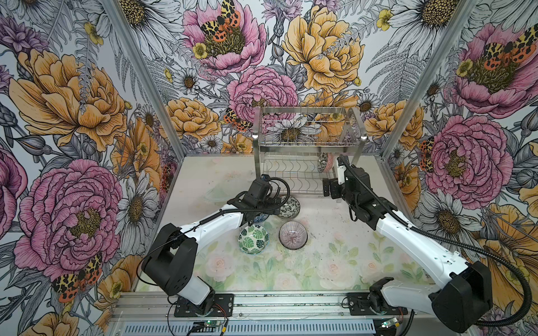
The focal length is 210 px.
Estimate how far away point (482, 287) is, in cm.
41.2
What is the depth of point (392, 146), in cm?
120.8
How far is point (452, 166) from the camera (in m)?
0.815
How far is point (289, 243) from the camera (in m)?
0.873
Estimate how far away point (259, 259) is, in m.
0.858
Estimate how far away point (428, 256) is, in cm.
45.2
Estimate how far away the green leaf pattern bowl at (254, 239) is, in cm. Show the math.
Edges: (238, 239), (269, 239)
Real span: about 12.5 cm
Span in the image = 269 - 238 = 31 px
Depth = focal length * real span / span in the image = 210 * 12.5 / 31 = 84.7 cm
